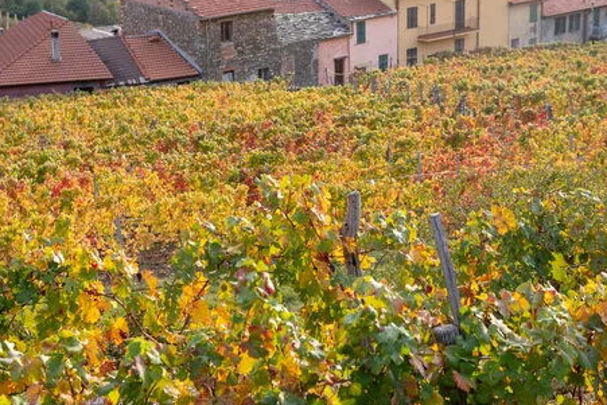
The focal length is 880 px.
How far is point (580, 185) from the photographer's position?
12867 millimetres

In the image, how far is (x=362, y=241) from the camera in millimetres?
5670

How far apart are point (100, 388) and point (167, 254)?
384 inches

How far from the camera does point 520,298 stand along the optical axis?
15.8 ft

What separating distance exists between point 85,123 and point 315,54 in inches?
745

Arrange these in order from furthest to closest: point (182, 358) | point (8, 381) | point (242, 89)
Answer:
point (242, 89) → point (8, 381) → point (182, 358)

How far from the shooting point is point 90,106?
2475cm

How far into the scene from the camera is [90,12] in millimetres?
65154

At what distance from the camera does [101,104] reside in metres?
24.8

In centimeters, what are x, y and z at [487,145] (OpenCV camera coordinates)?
(389, -119, 1853)

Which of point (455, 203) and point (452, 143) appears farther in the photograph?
point (452, 143)

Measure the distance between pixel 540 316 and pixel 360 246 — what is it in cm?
156

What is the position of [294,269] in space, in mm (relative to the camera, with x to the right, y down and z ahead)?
(-58, 416, 5436)

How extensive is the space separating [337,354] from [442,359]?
537mm

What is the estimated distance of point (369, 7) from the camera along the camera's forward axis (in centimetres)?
4238

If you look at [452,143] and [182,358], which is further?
[452,143]

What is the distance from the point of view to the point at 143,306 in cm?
544

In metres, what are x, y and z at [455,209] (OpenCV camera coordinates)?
(2.37, 0.10, 13.73)

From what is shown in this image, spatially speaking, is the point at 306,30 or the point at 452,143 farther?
the point at 306,30

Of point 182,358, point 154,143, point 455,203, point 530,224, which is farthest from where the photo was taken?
point 154,143

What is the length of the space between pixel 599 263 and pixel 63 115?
18.3 metres

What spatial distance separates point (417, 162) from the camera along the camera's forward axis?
52.4 feet

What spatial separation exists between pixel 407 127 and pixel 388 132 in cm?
132
